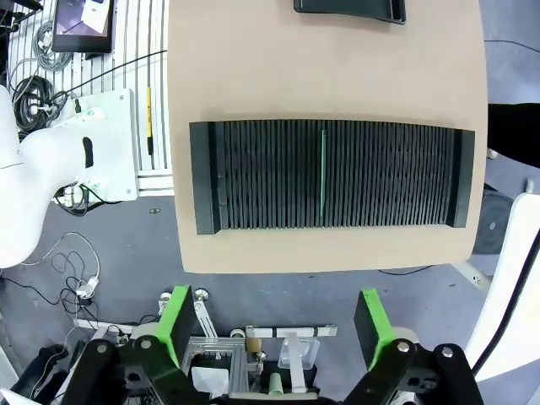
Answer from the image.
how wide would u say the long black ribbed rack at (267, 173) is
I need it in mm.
175 mm
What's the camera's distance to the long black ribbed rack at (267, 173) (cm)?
47.8 cm
